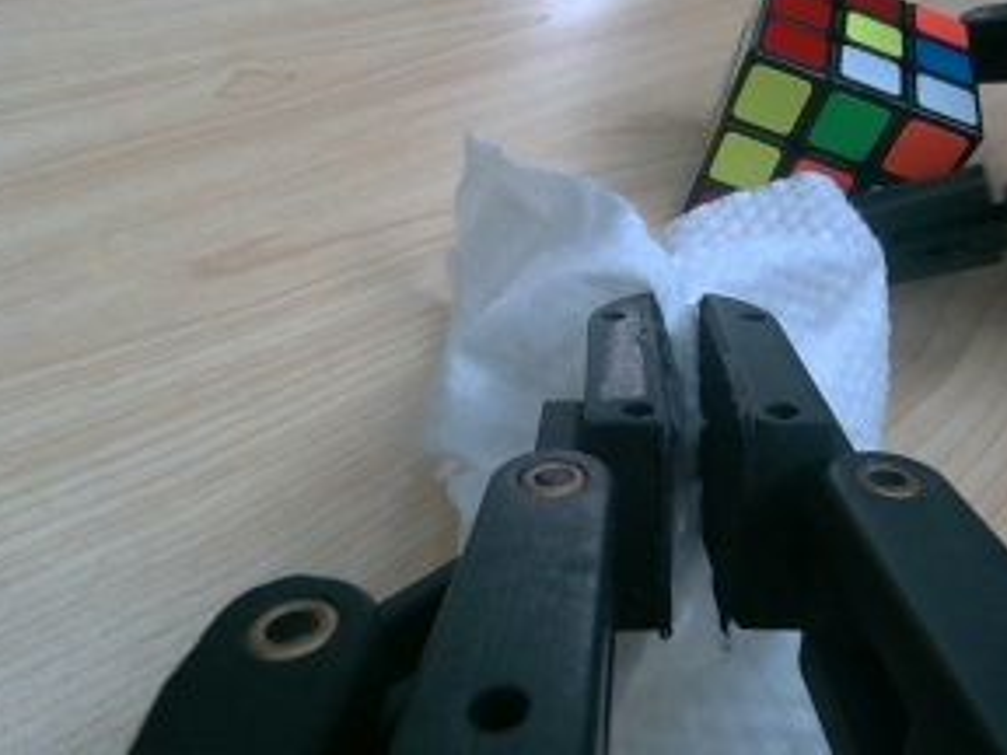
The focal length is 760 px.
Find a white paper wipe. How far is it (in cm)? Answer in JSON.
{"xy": [561, 253], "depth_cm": 11.5}
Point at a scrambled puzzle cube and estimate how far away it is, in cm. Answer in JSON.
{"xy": [847, 103], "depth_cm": 16.7}
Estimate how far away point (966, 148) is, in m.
0.17
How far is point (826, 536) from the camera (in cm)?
6.9
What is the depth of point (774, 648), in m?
0.09
